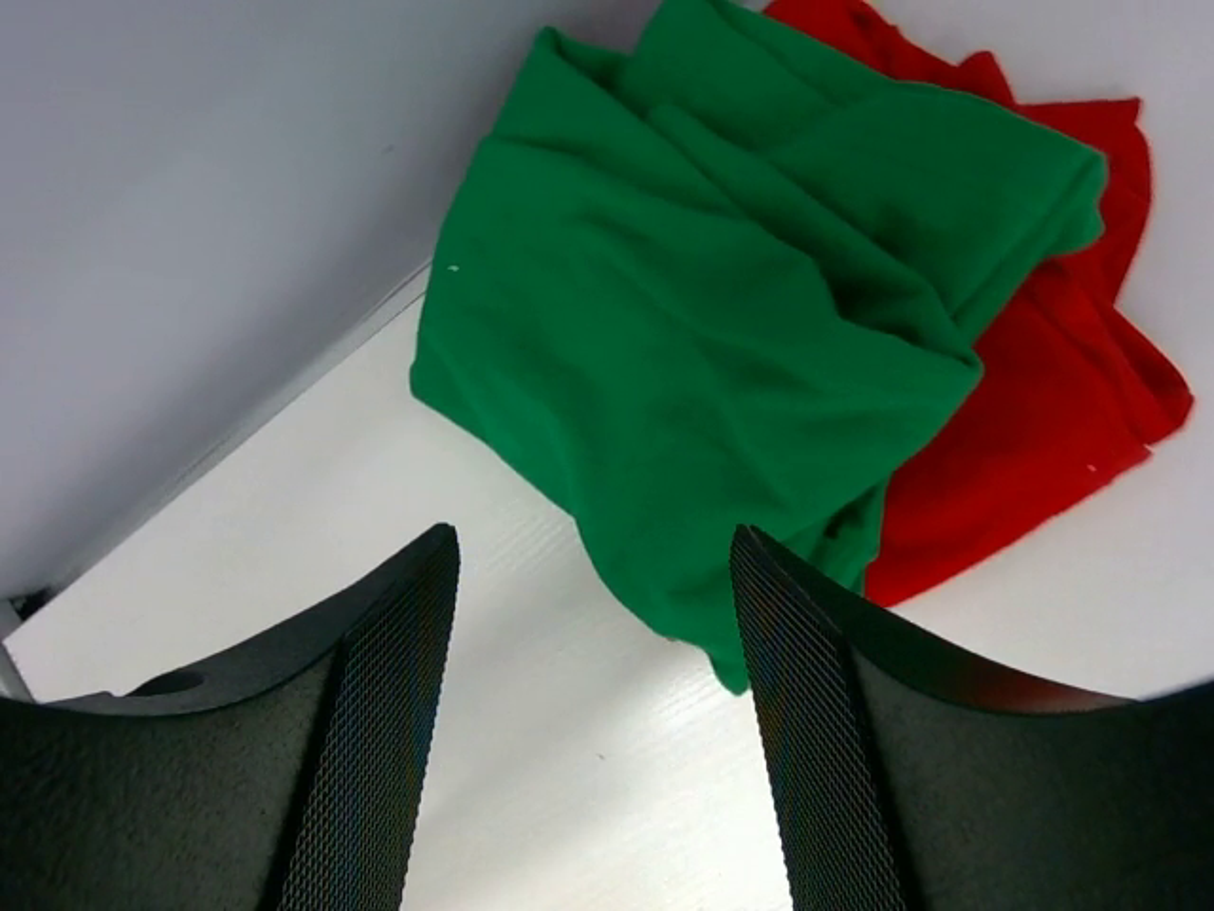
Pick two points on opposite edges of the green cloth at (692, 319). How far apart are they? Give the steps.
True span ≈ 19.4 cm
Edges: (565, 508), (864, 66)
Span in pixels = sqrt((864 - 565)^2 + (508 - 66)^2) = 534 px
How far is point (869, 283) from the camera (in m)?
0.23
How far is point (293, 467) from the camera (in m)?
0.39
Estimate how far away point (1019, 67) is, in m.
0.29
